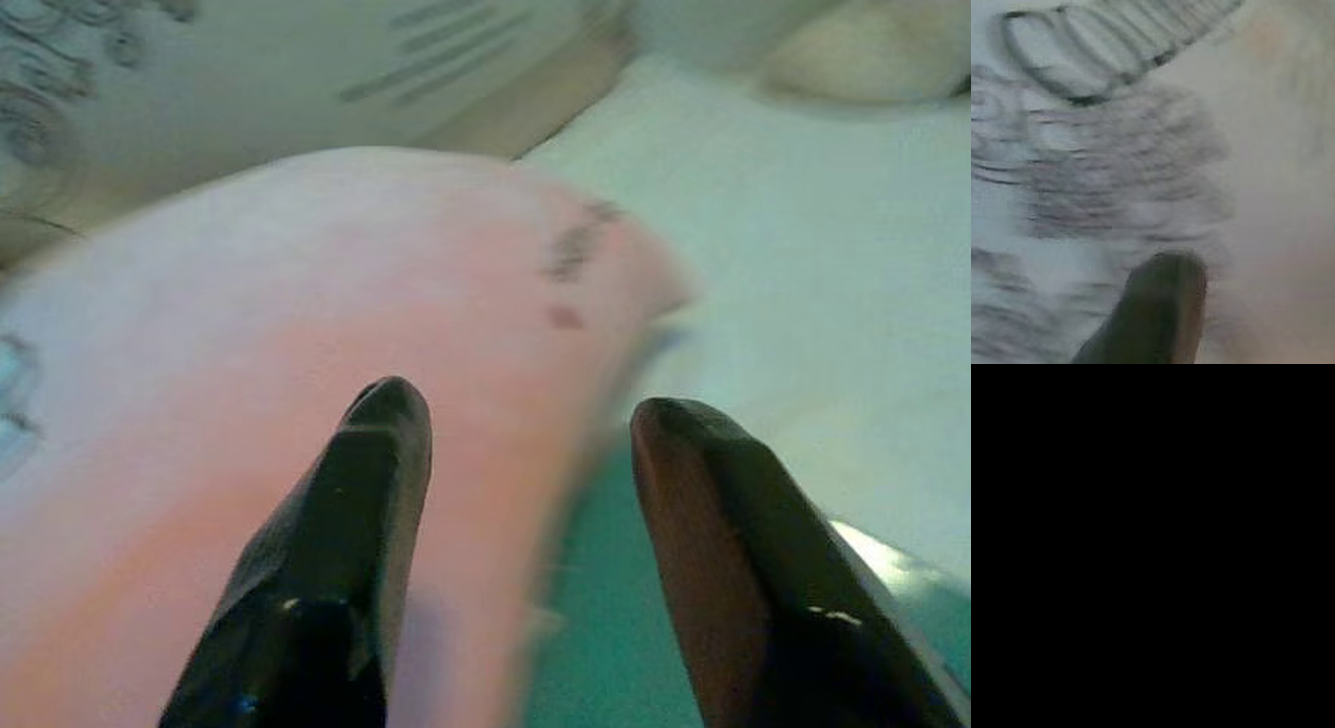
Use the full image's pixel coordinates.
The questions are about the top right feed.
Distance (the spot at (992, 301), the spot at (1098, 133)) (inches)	4
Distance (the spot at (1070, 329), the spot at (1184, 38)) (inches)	10
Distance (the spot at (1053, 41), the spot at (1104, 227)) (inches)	4
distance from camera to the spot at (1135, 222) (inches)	9
